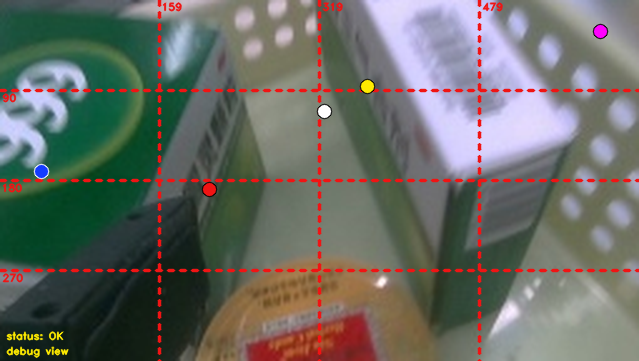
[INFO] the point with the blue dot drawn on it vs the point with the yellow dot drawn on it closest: the point with the blue dot drawn on it
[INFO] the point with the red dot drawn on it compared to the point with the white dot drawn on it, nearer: the point with the red dot drawn on it
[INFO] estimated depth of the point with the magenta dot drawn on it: 5.6 inches
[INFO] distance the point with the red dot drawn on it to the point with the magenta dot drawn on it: 4.7 inches
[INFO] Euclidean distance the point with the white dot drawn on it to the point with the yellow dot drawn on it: 3.1 inches
